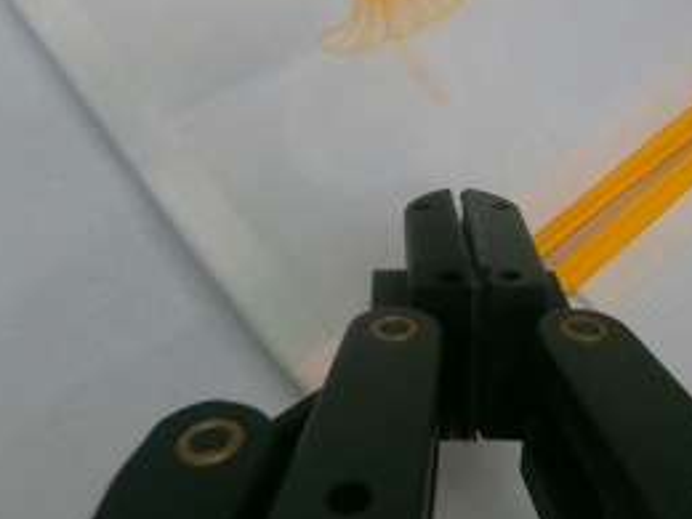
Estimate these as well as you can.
| depth at point x=280, y=222 | 11.6 cm. |
| point x=150, y=243 distance to camera | 11.5 cm. |
| point x=155, y=387 / point x=57, y=38 distance | 7.7 cm. |
| estimated depth of point x=589, y=291 | 11.0 cm. |
| point x=238, y=203 depth | 11.7 cm. |
| point x=57, y=38 distance from viewpoint | 12.8 cm. |
| point x=155, y=387 depth from viewpoint | 10.7 cm. |
| point x=400, y=65 depth from viewpoint | 12.7 cm. |
